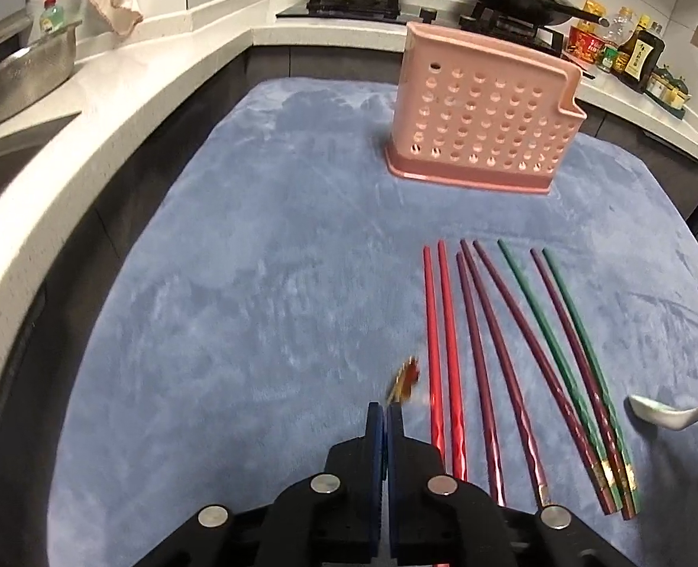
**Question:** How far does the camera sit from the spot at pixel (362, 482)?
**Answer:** 3.1 inches.

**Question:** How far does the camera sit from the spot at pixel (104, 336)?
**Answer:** 8.8 inches.

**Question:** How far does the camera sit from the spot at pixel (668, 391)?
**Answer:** 8.4 inches.

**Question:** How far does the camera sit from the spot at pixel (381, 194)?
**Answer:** 12.9 inches.

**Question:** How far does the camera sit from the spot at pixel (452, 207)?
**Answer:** 12.7 inches.

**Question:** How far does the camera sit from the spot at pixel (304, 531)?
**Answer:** 2.3 inches.

